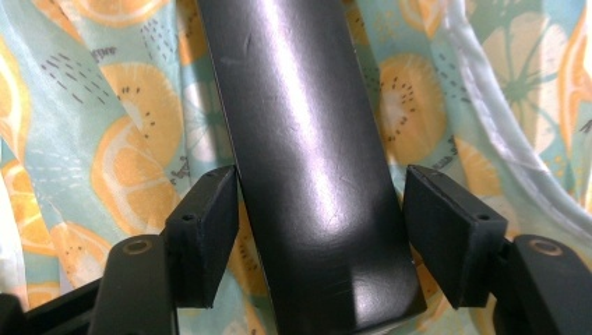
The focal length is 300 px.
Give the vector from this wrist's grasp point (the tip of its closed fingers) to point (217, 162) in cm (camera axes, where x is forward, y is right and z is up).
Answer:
(1.8, -4.3, 0.9)

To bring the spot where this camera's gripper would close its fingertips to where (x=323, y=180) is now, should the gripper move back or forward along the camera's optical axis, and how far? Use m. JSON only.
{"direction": "back", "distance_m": 0.020}

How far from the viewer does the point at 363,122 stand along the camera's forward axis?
98 millimetres

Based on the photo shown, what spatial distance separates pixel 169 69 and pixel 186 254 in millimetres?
94

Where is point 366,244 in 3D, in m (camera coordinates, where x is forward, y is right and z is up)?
(0.092, 0.021, -0.024)

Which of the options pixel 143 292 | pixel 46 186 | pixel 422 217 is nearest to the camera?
pixel 143 292

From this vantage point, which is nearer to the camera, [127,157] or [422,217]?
[422,217]

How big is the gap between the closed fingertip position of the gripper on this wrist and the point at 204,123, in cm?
6.0

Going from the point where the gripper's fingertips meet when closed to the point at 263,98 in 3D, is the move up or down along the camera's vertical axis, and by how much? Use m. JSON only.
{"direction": "up", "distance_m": 0.028}

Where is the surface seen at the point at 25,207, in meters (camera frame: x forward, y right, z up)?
(0.127, -0.114, -0.017)

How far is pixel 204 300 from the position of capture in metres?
0.07

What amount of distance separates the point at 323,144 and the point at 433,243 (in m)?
0.04

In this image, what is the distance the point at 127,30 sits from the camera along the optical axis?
0.13 meters

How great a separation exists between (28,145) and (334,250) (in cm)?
13.6

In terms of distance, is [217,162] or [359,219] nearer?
[359,219]

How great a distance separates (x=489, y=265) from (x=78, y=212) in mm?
150

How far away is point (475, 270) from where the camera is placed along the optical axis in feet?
0.23

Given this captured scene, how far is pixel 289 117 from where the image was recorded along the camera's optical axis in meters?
0.09

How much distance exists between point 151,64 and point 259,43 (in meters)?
0.07

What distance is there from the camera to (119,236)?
0.427 feet

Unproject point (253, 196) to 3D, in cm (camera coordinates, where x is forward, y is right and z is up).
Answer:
(9.1, -1.3, -0.9)

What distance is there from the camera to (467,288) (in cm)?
7.2

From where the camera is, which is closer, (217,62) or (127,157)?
(217,62)

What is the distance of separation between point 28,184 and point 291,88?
12.2 centimetres

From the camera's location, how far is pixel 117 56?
135mm

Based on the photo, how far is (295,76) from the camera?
95mm

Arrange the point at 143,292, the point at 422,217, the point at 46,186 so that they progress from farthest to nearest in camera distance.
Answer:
the point at 46,186, the point at 422,217, the point at 143,292
